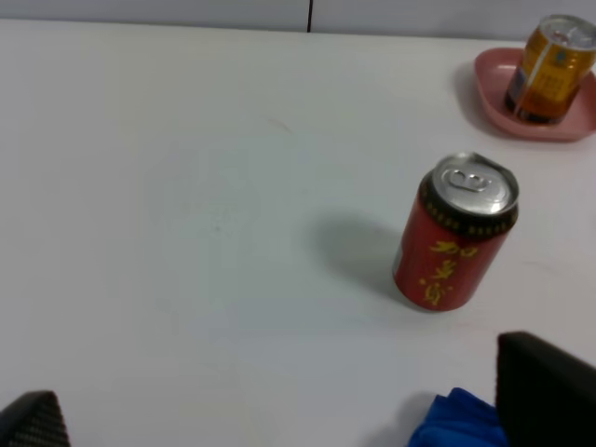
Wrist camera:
Side to side, the width of the red can is about 6.3cm.
The distance between the lens and the plate is 66.2cm.
The physical length of the red can comes to roughly 12.6cm.
As the crow flies, the blue cloth near [456, 424] to the red can near [456, 237] is 11.9cm.
In camera coordinates, the red can has a depth of 37.4cm.
The range from the camera to the blue cloth is 36.6cm.
